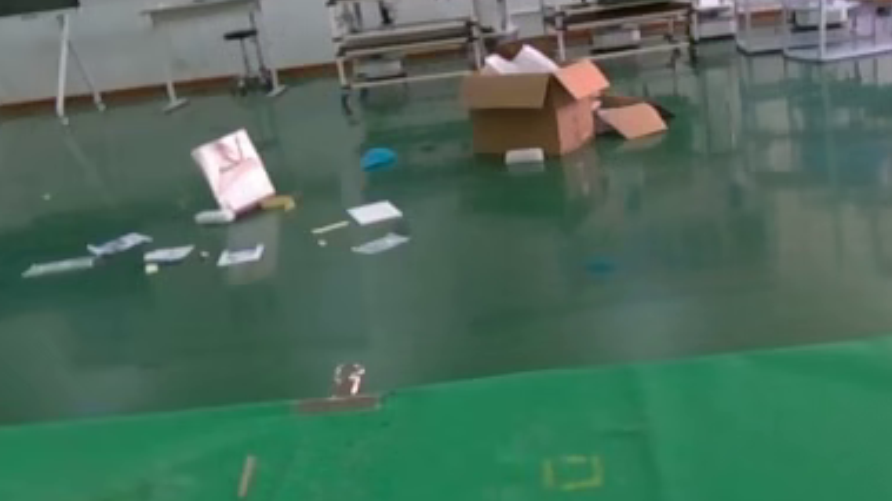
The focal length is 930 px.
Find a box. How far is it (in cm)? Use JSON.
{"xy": [526, 109], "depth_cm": 431.9}
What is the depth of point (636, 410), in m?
0.695
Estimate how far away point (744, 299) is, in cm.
293.7
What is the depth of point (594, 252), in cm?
344.1
